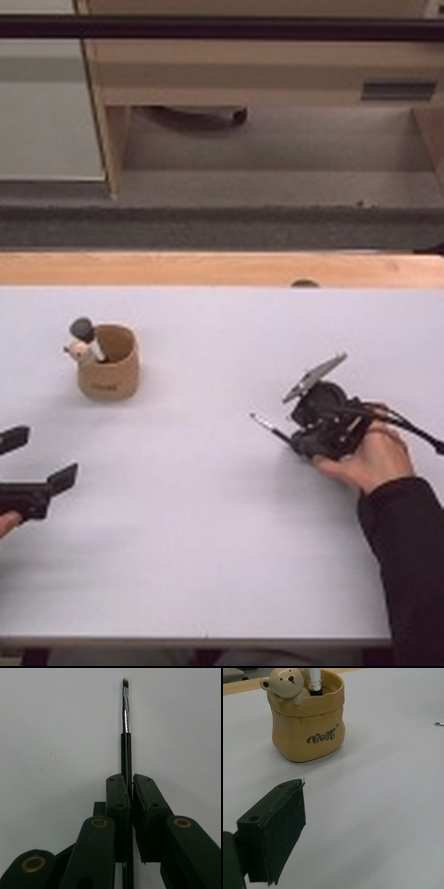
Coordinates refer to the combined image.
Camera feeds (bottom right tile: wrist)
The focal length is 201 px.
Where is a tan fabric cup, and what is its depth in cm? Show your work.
Position in the image: (307, 719)
Edges: (272, 715), (342, 714)
Apparent size = sqrt((342 - 272)^2 + (715 - 714)^2) = 70 px
Real size ≈ 7.2 cm
Depth = focal length * real size / apparent size = 201 * 7.2 / 70 = 20.7 cm
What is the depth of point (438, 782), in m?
0.232
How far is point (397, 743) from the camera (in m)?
0.276
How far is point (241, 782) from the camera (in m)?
0.208
